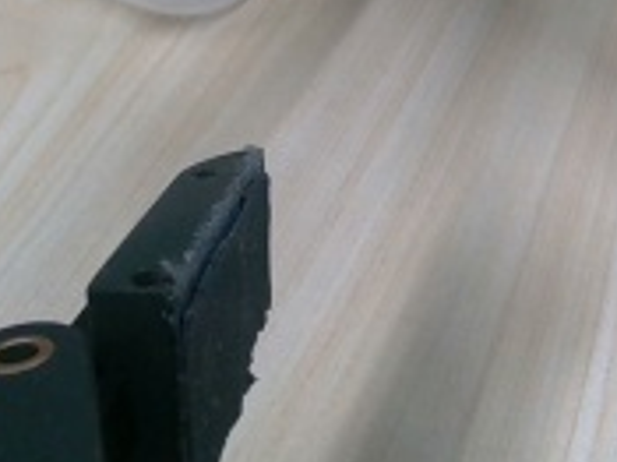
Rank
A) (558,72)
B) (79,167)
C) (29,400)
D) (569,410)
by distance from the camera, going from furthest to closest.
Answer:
(558,72) → (79,167) → (569,410) → (29,400)

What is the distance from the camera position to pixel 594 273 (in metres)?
0.17

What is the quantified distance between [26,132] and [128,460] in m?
0.13

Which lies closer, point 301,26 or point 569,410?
point 569,410

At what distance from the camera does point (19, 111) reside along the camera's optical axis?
0.626 feet

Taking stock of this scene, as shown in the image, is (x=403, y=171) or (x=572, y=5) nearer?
(x=403, y=171)

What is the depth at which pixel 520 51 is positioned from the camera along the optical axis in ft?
0.68

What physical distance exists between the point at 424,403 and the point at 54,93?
115mm

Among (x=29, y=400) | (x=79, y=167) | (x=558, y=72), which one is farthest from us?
(x=558, y=72)

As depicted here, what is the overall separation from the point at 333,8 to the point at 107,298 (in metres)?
0.16

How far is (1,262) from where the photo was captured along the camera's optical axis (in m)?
0.17

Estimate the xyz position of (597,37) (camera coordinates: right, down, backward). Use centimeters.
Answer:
(8.5, -5.7, -21.2)

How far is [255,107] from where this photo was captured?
7.66 inches

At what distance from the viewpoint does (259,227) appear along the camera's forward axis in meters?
0.10

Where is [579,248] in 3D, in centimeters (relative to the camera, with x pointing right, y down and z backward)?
(6.5, 0.4, -17.8)

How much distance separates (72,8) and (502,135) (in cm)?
11.8

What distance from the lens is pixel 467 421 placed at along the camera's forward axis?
158 mm

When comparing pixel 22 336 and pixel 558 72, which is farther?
pixel 558 72

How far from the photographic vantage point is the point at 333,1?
0.699 ft

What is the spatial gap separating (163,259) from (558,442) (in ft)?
0.36

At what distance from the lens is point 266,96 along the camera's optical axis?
19.6cm

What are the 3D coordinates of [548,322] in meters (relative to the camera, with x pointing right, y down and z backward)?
(0.054, 0.021, -0.169)
